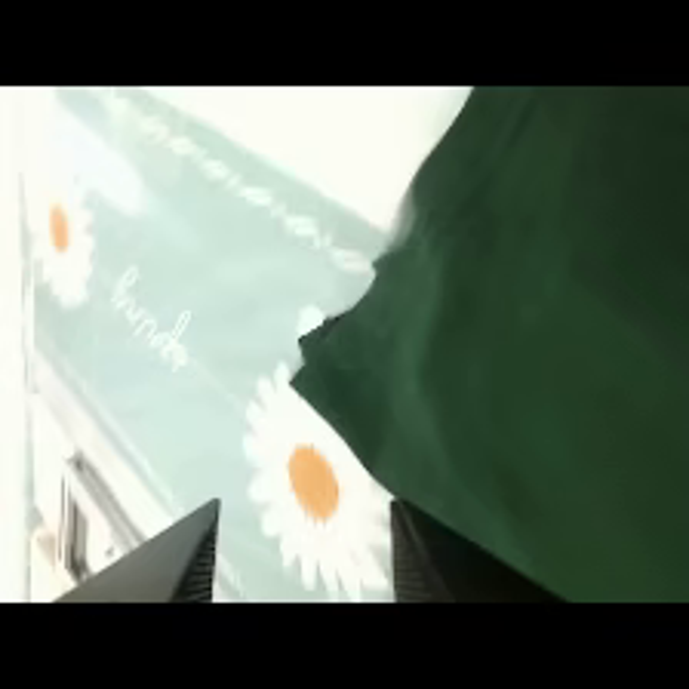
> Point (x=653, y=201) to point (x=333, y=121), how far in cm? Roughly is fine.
13
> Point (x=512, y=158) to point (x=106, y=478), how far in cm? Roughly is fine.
46
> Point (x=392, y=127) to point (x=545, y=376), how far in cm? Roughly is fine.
11
